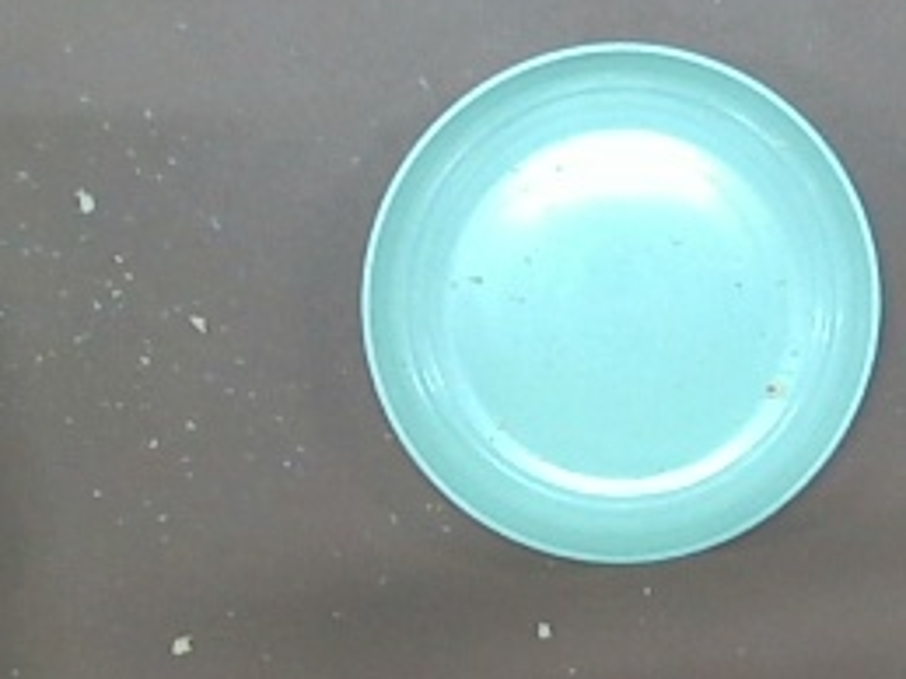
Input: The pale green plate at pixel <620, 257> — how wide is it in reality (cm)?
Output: About 19.6 centimetres.
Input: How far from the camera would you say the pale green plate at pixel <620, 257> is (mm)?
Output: Close to 529 millimetres.
